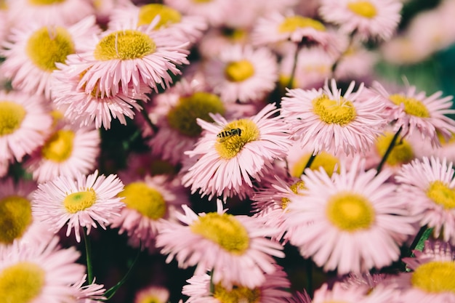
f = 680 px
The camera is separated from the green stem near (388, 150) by 0.19m.
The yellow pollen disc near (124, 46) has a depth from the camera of 0.19m.
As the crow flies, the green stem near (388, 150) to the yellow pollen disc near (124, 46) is 0.08m.
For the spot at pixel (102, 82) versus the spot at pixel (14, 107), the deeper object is the spot at pixel (14, 107).
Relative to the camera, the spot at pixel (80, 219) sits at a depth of 0.16m.
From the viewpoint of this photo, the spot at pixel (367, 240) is 0.15m away.
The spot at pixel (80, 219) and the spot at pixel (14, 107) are 0.06m apart.
